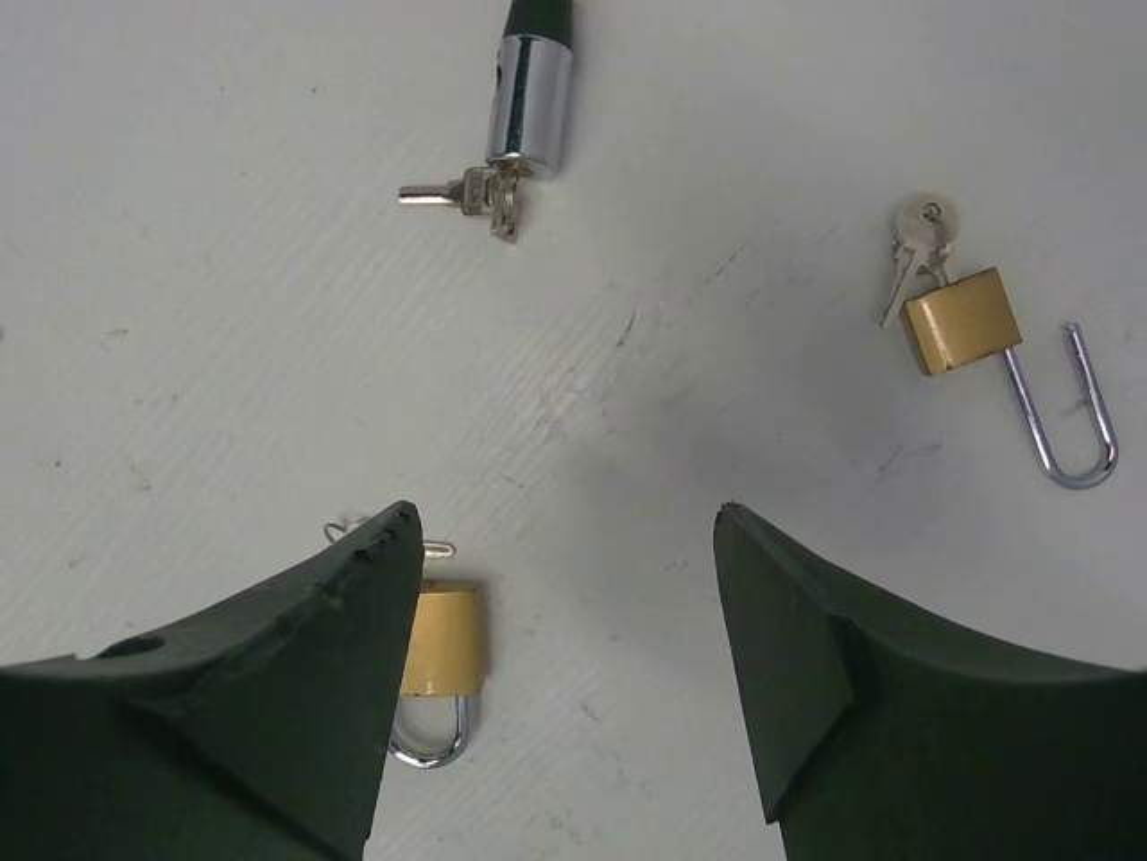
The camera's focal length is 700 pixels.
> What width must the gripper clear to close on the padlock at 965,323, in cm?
About 2.9cm
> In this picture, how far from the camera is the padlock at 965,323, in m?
About 0.220m
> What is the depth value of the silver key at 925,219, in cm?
About 22.6cm
